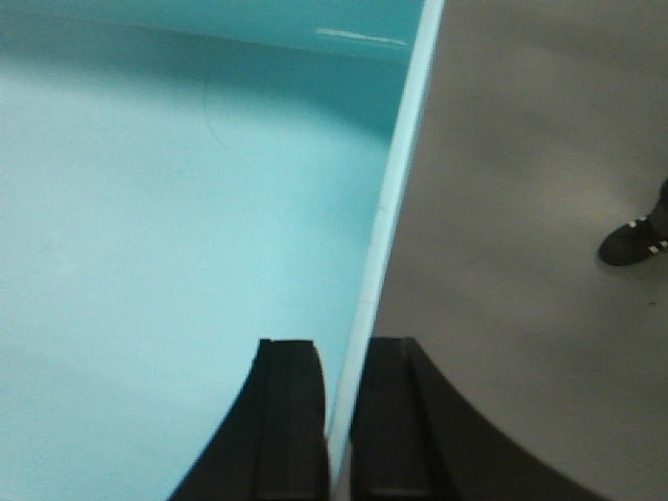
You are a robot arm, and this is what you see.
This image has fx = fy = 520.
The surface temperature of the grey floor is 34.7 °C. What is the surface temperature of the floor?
34.7 °C
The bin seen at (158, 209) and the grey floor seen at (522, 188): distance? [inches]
44.3 inches.
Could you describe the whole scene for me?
A pale blue, open container with a smooth inside fills the left side, and its rim runs up between two black gripper fingers at the bottom. On the right is a plain grey floor, where a dark shoe with light stripes pokes in from the edge. The picture is somewhat blurry.
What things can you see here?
A light blue container, two dark gripper fingers, a grey floor and a dark shoe with light stripes.
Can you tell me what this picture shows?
It shows a close view down into a light blue, smooth-walled container held at its rim by two dark gripper fingers, with a grey floor and part of a dark shoe beside it.
